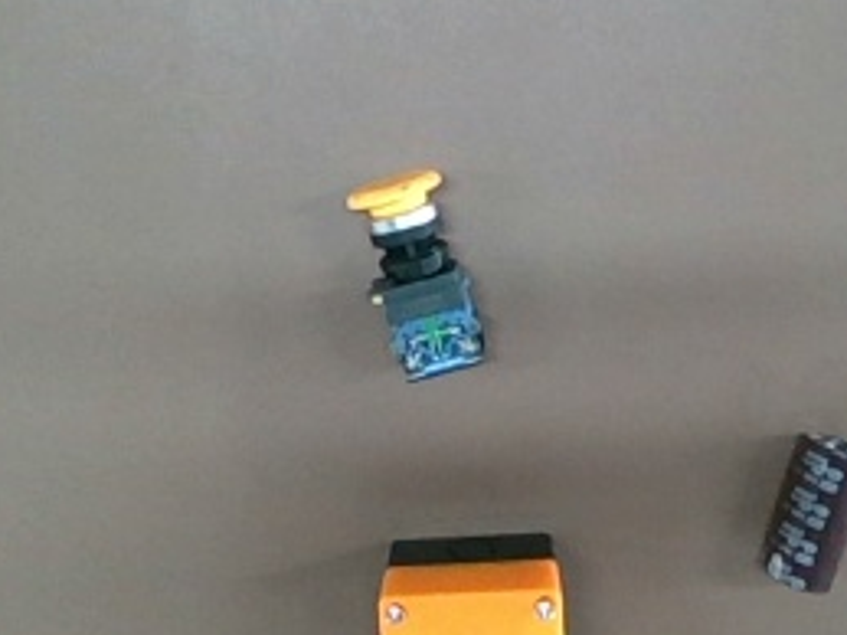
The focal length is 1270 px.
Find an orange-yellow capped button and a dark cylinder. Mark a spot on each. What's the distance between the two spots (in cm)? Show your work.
Orange-yellow capped button: pixel (416, 283), depth ~ 50.5 cm
Dark cylinder: pixel (822, 512), depth ~ 52.2 cm
Gap in the image plane ~ 19.1 cm
Depth gap = 52.2 - 50.5 = 1.7 cm
Total distance = sqrt(gap in the image plane**2 + depth gap**2) = sqrt(19.1**2 + 1.7**2) = 19.2 cm
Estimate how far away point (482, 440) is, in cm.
54.5
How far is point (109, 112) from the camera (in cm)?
52.1
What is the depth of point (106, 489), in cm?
54.9
